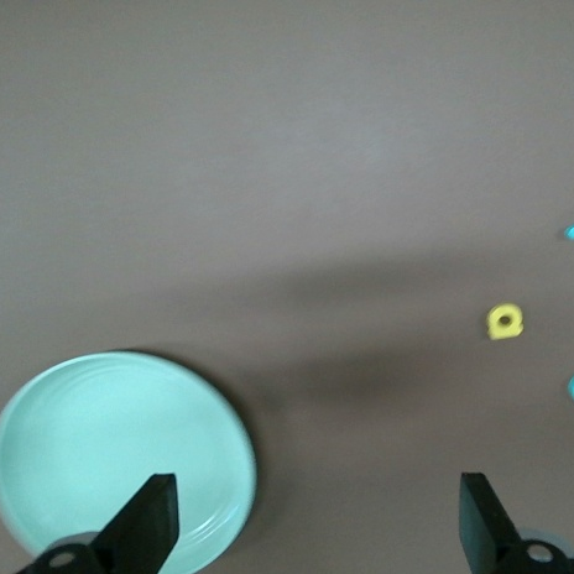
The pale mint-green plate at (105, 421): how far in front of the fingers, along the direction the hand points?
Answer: about 21.4 centimeters
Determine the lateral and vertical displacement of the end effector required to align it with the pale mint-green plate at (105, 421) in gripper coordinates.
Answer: left by 18.6 centimeters, down by 5.2 centimeters
